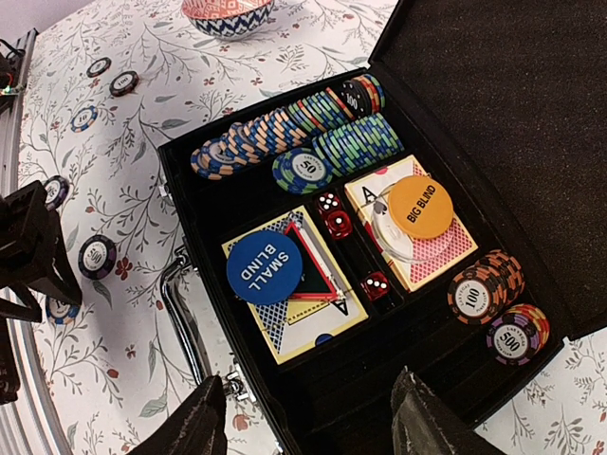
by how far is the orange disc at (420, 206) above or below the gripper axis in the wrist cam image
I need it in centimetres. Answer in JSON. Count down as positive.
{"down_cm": -0.9}
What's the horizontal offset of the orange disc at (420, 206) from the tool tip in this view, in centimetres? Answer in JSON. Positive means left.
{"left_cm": -7.8}
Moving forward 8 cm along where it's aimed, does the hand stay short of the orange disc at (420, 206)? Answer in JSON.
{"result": true}
